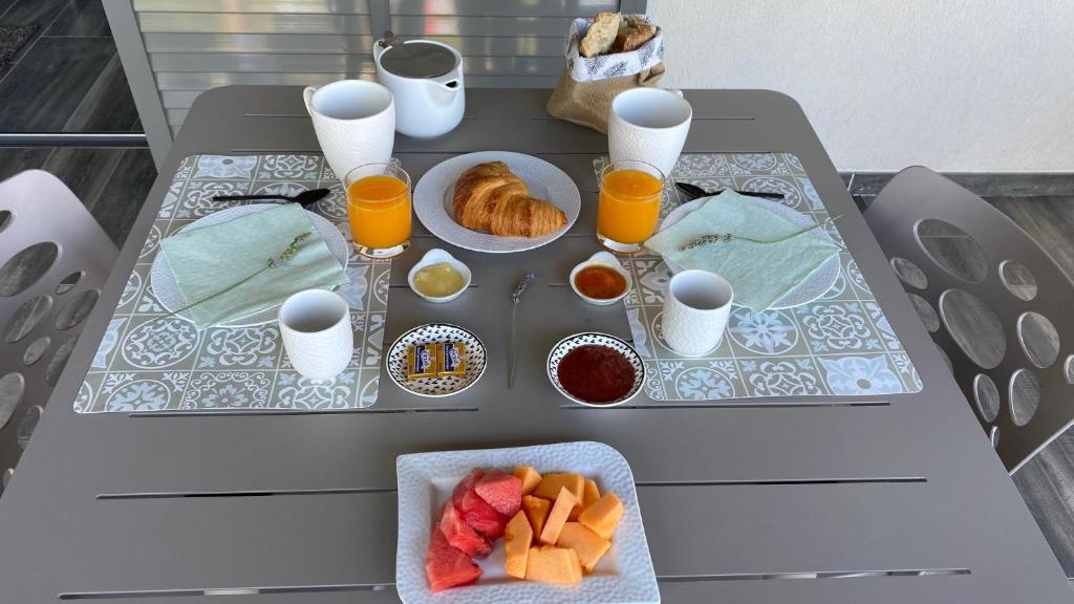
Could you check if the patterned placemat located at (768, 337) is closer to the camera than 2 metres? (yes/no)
yes
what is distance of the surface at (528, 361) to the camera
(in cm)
approx. 116.7 centimetres
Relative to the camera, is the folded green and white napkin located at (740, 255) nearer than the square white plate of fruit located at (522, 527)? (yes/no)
no
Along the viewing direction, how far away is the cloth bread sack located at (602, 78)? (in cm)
approx. 143.4 centimetres
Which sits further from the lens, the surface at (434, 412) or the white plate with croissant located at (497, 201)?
the white plate with croissant located at (497, 201)
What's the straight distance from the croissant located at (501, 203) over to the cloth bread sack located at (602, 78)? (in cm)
approx. 27.0 centimetres
